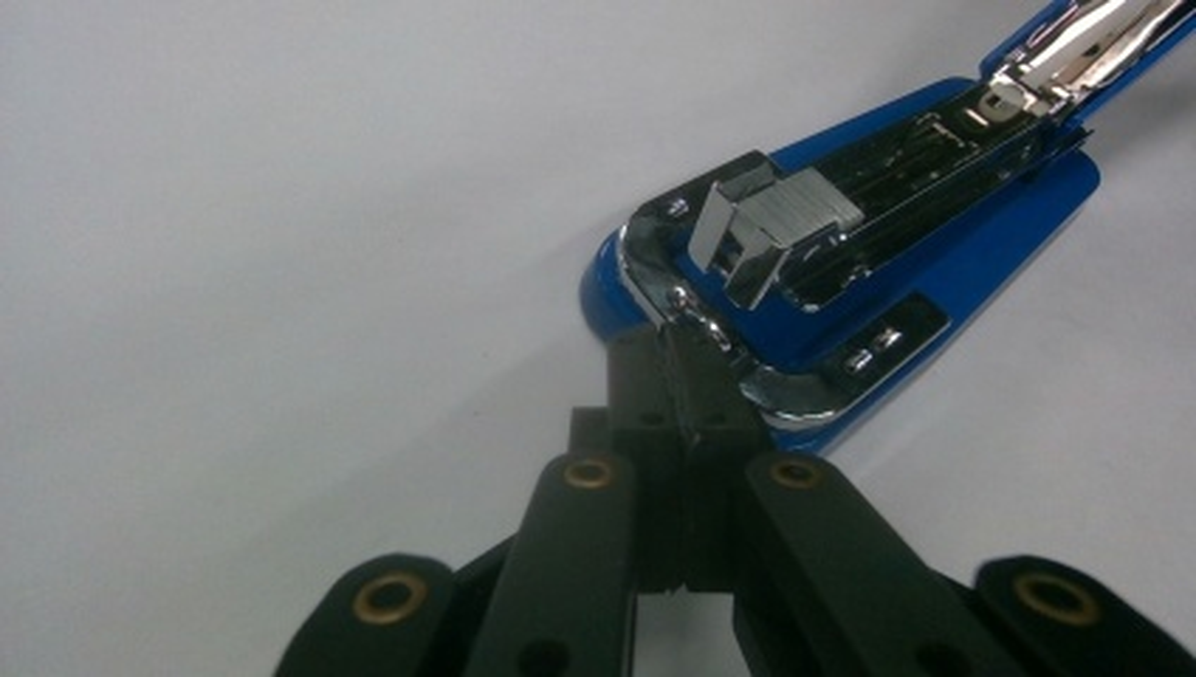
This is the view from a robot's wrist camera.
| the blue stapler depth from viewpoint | 10 cm |
